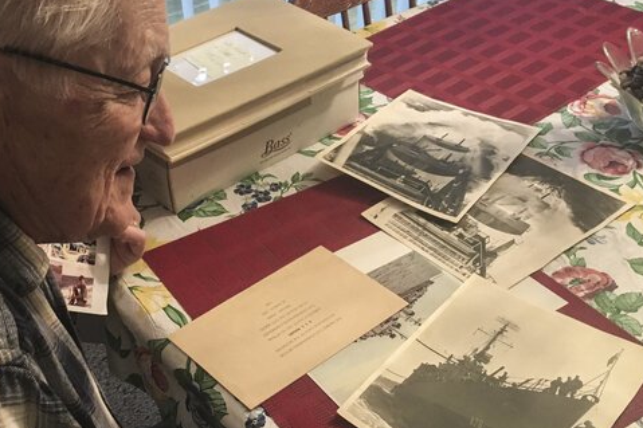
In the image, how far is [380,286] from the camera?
0.89 m

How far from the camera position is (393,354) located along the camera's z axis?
80 cm

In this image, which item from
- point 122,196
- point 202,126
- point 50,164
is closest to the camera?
point 50,164

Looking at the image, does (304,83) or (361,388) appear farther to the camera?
(304,83)

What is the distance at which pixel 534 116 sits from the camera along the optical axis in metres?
1.17

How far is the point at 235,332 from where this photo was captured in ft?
2.71

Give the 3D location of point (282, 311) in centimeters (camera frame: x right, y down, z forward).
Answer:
(-4, 11, 85)

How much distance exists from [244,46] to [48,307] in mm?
544

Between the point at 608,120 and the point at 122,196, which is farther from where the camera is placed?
the point at 608,120

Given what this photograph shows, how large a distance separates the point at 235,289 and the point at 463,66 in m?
0.61

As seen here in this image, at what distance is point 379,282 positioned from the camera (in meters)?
0.89

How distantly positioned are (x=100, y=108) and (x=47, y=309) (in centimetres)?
20

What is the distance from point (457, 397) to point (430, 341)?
0.08 meters

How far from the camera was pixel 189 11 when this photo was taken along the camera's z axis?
216 centimetres

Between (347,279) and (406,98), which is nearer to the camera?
(347,279)

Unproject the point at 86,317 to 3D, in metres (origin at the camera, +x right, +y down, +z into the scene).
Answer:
(-0.30, 0.13, 0.97)

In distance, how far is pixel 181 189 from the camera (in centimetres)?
100

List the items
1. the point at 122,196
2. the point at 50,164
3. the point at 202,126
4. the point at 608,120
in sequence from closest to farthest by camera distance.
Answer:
the point at 50,164
the point at 122,196
the point at 202,126
the point at 608,120

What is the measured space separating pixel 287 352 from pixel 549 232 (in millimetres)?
365

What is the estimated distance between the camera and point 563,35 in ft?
4.45

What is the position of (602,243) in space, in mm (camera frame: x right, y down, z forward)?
(327, 35, 942)

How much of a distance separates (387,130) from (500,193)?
0.19 m

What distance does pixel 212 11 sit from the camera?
1213mm
